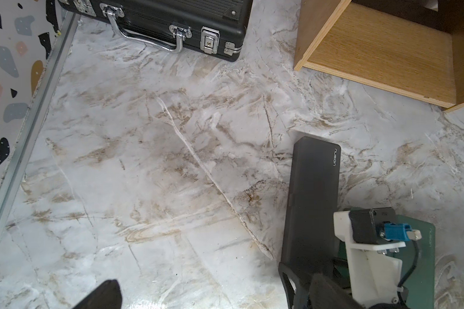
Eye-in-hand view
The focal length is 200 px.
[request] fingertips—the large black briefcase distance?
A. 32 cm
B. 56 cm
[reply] A.
